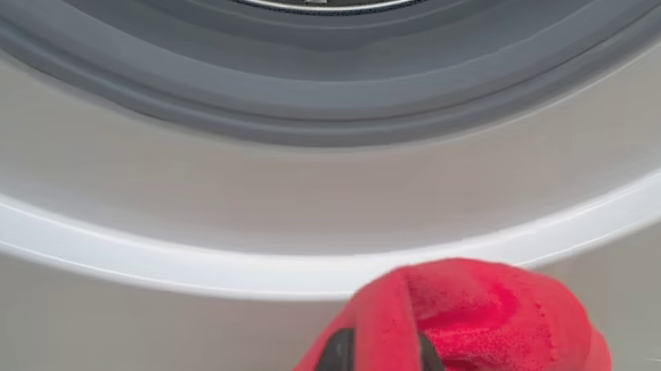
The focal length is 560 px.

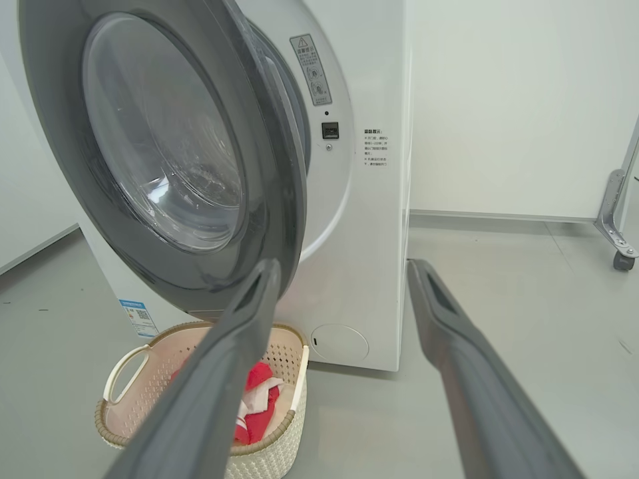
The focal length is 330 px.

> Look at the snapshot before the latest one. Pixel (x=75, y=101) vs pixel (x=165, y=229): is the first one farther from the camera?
Nope
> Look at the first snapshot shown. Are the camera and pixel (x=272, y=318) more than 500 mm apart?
Nope
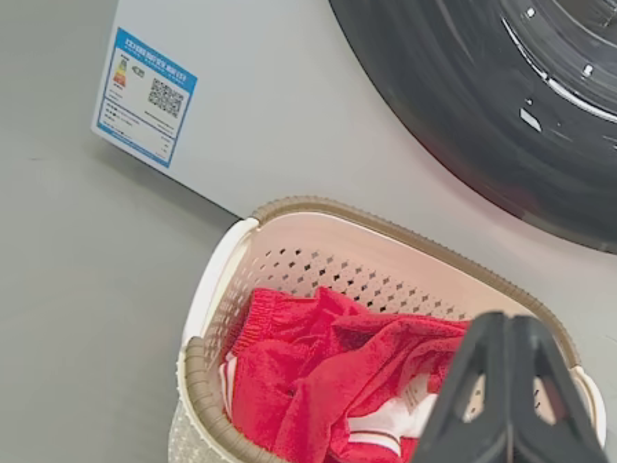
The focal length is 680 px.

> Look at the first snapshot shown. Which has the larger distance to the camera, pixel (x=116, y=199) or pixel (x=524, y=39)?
pixel (x=116, y=199)
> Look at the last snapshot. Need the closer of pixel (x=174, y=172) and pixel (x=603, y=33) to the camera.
pixel (x=603, y=33)
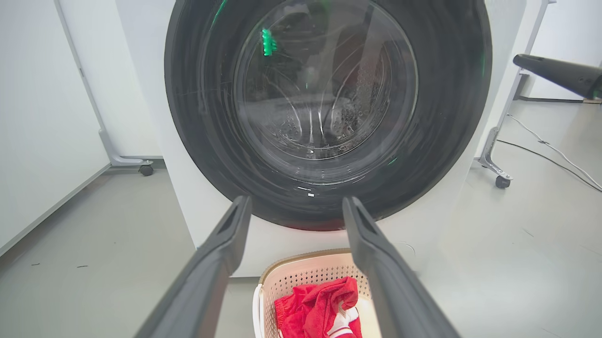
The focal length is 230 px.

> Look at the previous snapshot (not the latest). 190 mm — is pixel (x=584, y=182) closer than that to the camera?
Nope
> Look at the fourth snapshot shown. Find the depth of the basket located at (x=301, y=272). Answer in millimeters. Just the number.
518
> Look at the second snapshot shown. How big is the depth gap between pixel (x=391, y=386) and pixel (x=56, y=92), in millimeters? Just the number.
151
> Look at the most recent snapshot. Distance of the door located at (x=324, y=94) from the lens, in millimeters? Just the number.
421
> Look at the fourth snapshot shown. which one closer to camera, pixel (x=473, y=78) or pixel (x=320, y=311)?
pixel (x=473, y=78)
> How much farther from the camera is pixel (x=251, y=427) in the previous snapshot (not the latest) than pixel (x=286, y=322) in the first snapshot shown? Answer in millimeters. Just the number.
205
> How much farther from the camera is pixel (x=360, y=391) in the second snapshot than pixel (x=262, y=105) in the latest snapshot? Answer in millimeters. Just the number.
181
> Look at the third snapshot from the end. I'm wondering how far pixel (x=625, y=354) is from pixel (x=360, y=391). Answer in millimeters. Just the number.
532
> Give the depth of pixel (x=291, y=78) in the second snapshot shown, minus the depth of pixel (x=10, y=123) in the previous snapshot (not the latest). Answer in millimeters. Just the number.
-272
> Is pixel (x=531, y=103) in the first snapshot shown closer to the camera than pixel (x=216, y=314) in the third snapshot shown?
Yep
